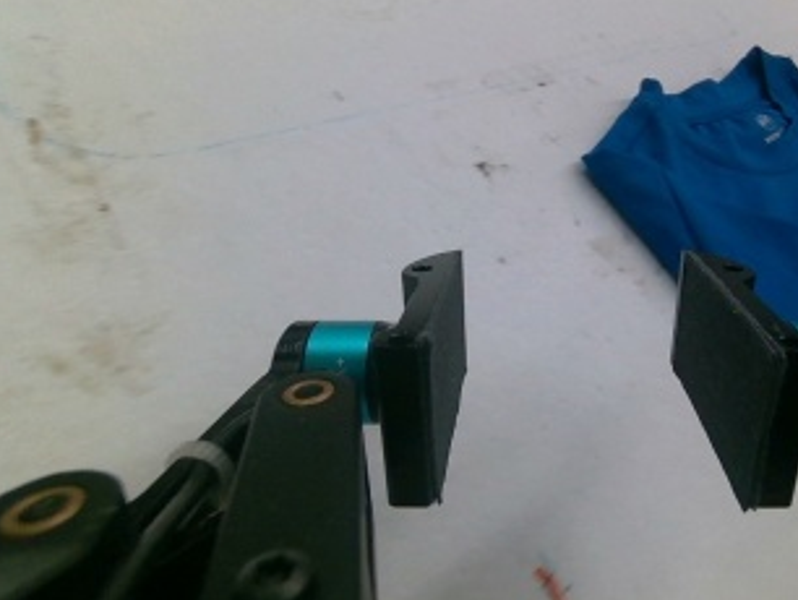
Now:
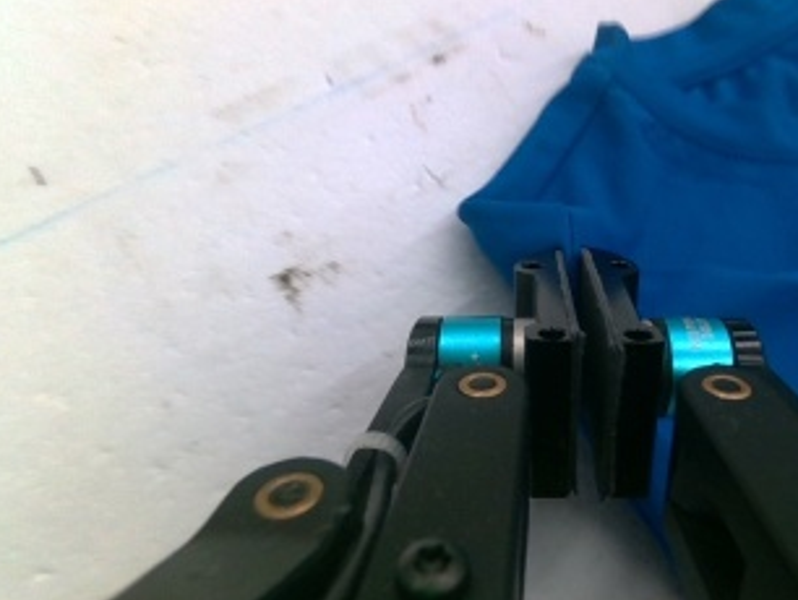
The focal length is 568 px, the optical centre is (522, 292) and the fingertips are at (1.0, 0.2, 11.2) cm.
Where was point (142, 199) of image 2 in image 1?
[396, 117]
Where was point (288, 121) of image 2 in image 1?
[465, 96]
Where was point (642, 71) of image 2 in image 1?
[668, 109]
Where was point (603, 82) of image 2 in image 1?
[652, 108]
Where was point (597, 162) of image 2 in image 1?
[649, 151]
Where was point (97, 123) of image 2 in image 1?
[363, 77]
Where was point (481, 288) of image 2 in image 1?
[586, 193]
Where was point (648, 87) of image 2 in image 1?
[671, 118]
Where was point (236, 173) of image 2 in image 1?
[443, 115]
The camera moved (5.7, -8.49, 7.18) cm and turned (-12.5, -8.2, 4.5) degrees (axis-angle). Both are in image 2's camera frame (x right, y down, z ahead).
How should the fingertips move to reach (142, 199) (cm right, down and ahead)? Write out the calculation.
In image 1: (396, 117)
Lens distortion: small
With the camera's turn undone = (396, 117) rotated by (12.5, 8.2, -4.5) degrees = (452, -16)
Parallax in x = 452 − 142 = 310 px
Pixels from centre = 452 − 522 = -70 px
Depth = (focal length × move right − pixels from centre × move ahead) ÷ parallax = (568 × 5.7 − (-70) × 7.18) ÷ 310 = (3237.6 − (-502.6)) ÷ 310 = 3740.2 ÷ 310 = 12.1 cm
Right of the camera = (x − centre x) × depth ÷ focal length = (142 − 522) × 12.1 ÷ 568 = -8.1 cm
Down from the camera = (y − centre y) × depth ÷ focal length = (199 − 292) × 12.1 ÷ 568 = -2.0 cm
From the fingertips = (right, down, depth) − fingertips = (-8.1, -2.0, 12.1) − (1.0, 0.2, 11.2) = (-9.1, -2.2, 0.9) cm
Is that point where the fingertips would close? no
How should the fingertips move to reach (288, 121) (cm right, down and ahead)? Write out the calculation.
In image 1: (465, 96)
Lens distortion: small
With the camera's turn undone = (465, 96) rotated by (12.5, 8.2, -4.5) degrees = (523, -52)
Parallax in x = 523 − 288 = 235 px
Pixels from centre = 523 − 522 = 1 px
Depth = (focal length × move right − pixels from centre × move ahead) ÷ parallax = (568 × 5.7 − 1 × 7.18) ÷ 235 = (3237.6 − 7.18) ÷ 235 = 3230.42 ÷ 235 = 13.7 cm
Right of the camera = (x − centre x) × depth ÷ focal length = (288 − 522) × 13.7 ÷ 568 = -5.6 cm
Down from the camera = (y − centre y) × depth ÷ focal length = (121 − 292) × 13.7 ÷ 568 = -4.1 cm
From the fingertips = (right, down, depth) − fingertips = (-5.6, -4.1, 13.7) − (1.0, 0.2, 11.2) = (-6.6, -4.3, 2.5) cm
Is that point where the fingertips would close? no
